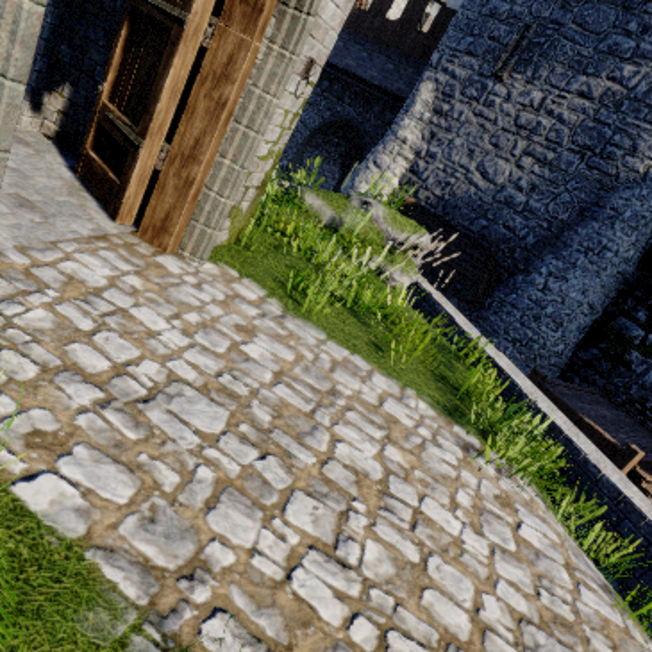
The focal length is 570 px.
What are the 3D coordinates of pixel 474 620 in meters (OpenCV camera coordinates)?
(0.87, 1.78, 3.46)

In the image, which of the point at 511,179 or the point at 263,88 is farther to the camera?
the point at 511,179

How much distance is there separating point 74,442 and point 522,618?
304 cm

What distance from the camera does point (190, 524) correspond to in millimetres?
2877

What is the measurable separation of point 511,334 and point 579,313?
1.99 m

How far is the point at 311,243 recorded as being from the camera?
9075 millimetres

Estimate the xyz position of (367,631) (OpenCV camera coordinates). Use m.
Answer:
(0.21, 1.62, 2.95)

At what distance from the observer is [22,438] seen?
2.74 m

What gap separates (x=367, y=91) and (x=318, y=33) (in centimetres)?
2446

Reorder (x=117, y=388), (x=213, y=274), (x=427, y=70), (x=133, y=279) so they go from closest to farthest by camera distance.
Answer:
(x=117, y=388)
(x=133, y=279)
(x=213, y=274)
(x=427, y=70)

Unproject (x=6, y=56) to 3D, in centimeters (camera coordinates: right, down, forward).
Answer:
(-154, -129, 267)

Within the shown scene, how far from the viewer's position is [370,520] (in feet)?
12.5

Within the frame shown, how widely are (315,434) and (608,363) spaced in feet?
60.7

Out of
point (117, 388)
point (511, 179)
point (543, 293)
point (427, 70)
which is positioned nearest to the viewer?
point (117, 388)

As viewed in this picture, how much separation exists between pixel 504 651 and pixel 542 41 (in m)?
21.8

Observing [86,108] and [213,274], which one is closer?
[213,274]

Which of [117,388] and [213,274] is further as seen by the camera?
[213,274]

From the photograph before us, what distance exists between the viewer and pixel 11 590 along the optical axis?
6.65 feet

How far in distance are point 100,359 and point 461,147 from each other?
2103cm

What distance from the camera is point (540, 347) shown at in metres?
19.7

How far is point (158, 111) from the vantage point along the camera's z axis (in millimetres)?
5641

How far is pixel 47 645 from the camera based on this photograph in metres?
1.93

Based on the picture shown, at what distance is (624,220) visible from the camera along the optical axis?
61.9ft
